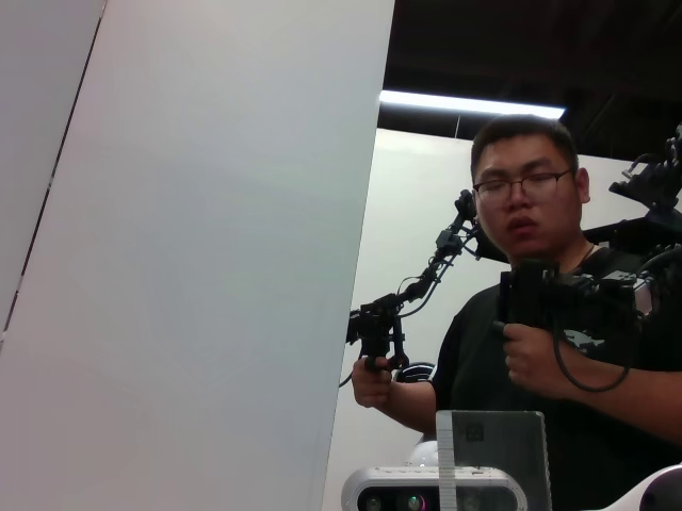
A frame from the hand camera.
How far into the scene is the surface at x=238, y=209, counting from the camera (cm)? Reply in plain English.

The surface at x=238, y=209 appears at a camera distance of 83.7 cm.

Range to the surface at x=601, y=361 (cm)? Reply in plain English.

The surface at x=601, y=361 sits 77.7 cm from the camera.

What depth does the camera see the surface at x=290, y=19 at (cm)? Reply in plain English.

The distance from the camera to the surface at x=290, y=19 is 91.4 cm.

